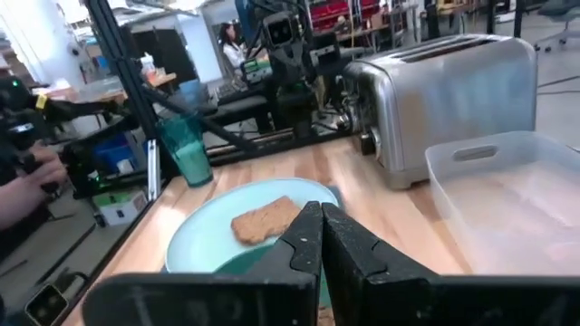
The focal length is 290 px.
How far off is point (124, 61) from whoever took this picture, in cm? Around 66.9 cm
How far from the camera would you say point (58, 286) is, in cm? Around 39.8 cm
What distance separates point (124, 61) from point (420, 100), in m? Around 0.639 m
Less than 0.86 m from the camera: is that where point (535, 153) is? Yes
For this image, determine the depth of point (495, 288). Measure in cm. Around 3.5 cm
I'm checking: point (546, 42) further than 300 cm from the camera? Yes
